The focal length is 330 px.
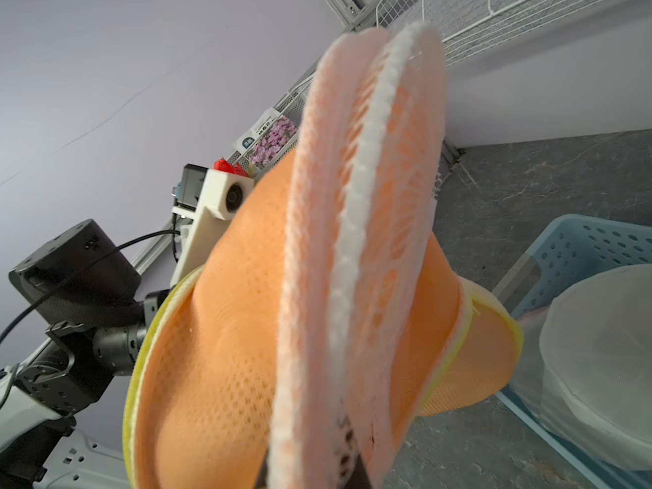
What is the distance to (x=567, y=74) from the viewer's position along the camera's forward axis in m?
0.53

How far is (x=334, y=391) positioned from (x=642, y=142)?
642 millimetres

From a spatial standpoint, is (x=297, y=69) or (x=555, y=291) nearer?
(x=555, y=291)

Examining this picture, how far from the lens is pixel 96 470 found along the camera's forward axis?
15.83 inches

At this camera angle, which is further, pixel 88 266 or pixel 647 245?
pixel 647 245

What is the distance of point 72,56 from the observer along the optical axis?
55.3cm

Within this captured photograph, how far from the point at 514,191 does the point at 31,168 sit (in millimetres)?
868

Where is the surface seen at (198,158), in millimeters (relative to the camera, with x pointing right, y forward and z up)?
(-262, 659, 165)

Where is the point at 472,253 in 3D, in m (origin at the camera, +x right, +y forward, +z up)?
(0.252, 0.596, -0.012)

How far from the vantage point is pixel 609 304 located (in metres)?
0.35

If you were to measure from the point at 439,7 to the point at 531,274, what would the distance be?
449 millimetres

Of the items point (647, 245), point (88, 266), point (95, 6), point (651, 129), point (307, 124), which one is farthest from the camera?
point (95, 6)

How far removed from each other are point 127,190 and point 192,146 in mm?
146

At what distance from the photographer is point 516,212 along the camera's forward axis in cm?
58.2

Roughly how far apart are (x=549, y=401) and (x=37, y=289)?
456mm

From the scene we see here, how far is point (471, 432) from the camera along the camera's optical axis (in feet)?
1.38

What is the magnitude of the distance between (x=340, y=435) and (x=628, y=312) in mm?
398

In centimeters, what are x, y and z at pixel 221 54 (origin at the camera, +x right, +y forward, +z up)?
(-21.2, 64.5, 36.0)

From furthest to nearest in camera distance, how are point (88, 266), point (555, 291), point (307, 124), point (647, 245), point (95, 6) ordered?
1. point (95, 6)
2. point (555, 291)
3. point (647, 245)
4. point (88, 266)
5. point (307, 124)

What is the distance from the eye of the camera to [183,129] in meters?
0.64

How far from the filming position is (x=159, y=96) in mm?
615

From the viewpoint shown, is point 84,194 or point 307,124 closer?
point 307,124

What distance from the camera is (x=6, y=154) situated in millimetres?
541
